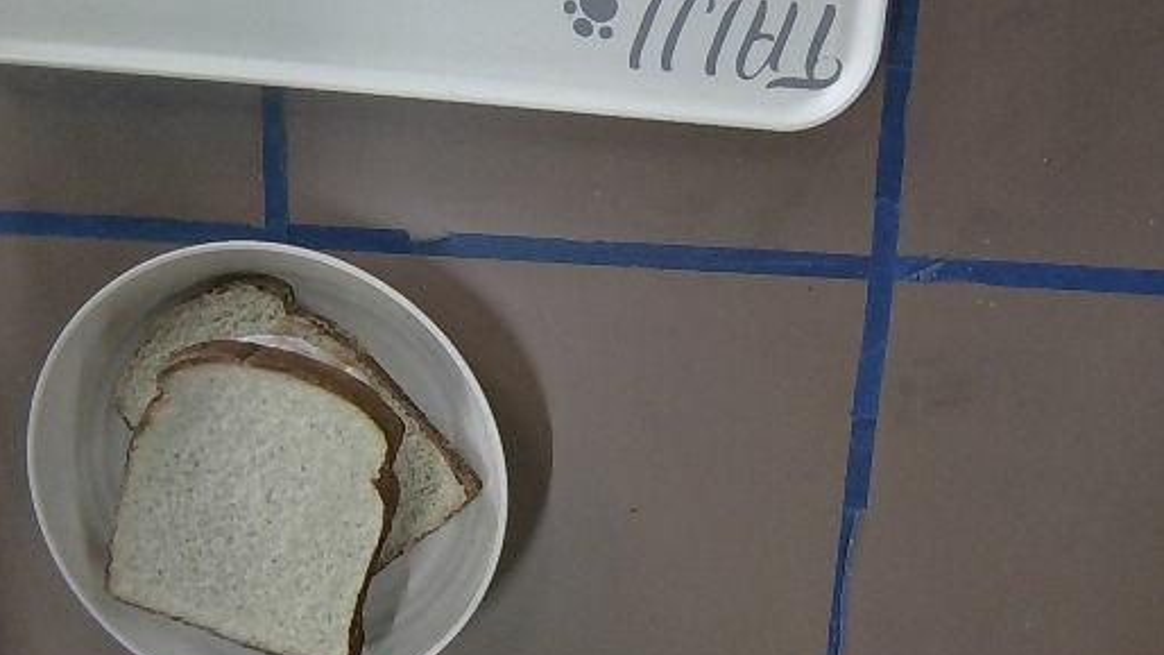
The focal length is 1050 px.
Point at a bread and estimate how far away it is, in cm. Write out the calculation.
Position in the image: (261, 483)
Endpoints: (128, 464), (385, 529)
Size in the image = √((385 − 128)² + (529 − 464)²) = 265 px
Physical size ≈ 10.6 cm
Distance from the camera = focal length × physical size ÷ size in the image = 1050 × 10.6 ÷ 265 = 42.0 cm
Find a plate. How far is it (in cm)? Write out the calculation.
Position in the image: (426, 594)
Endpoints: (30, 474), (506, 474)
Size in the image = 506 − 30 = 476 px
Physical size ≈ 20.0 cm
Distance from the camera = focal length × physical size ÷ size in the image = 1050 × 20.0 ÷ 476 = 44.1 cm
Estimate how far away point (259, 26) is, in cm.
41.2
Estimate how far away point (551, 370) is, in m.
0.439
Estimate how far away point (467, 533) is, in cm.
44.4
